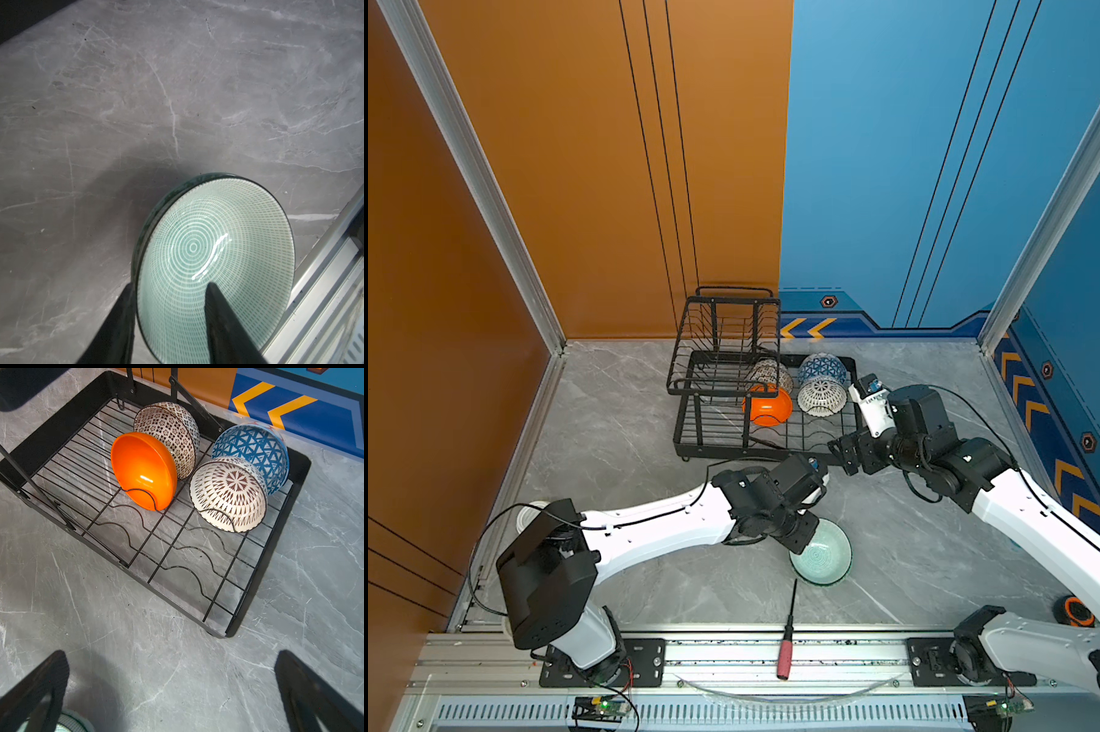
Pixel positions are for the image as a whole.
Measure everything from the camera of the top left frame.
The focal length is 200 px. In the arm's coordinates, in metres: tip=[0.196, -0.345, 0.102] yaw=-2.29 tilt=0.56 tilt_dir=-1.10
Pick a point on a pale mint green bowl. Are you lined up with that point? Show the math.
Pale mint green bowl: at (215, 252)
Where the gripper would land: (151, 257)
Offset right in the picture ≈ 0.054 m
Offset up in the picture ≈ -0.003 m
Picture right, in the arm's axes = (cos(yaw), sin(yaw)) = (cos(-2.29), sin(-2.29)) = (-0.659, -0.752)
Picture up, in the arm's axes = (-sin(yaw), cos(yaw)) = (0.752, -0.659)
Move = offset right × picture right + offset up × picture up = 0.054 × (-0.659, -0.752) + (-0.003) × (0.752, -0.659) = (-0.038, -0.039) m
Goal = tip + move = (0.196, -0.345) + (-0.038, -0.039) = (0.158, -0.384) m
Distance to move = √((-0.038)² + (-0.039)²) = 0.054 m
Lined up (within 0.02 m)? 0.054 ≥ 0.02, so no
